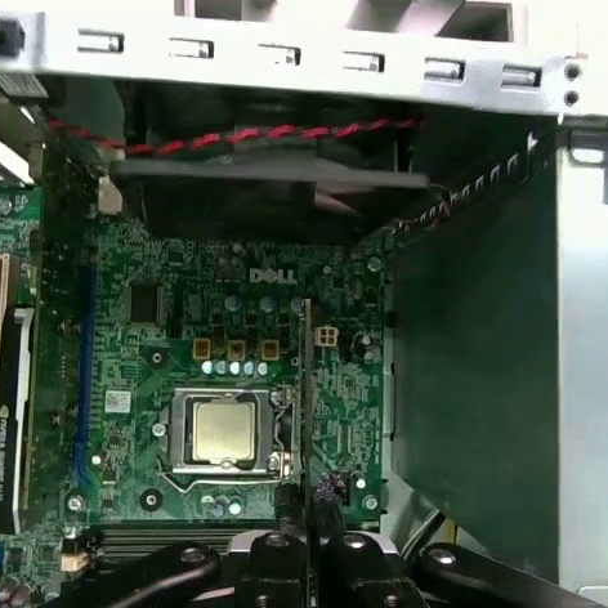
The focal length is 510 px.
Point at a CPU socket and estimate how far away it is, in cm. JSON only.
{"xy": [219, 433], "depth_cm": 27.0}
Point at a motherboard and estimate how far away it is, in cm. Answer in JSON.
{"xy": [119, 401], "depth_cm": 27.2}
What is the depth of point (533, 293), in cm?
16.1
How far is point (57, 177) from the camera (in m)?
0.219
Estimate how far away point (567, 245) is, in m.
0.150
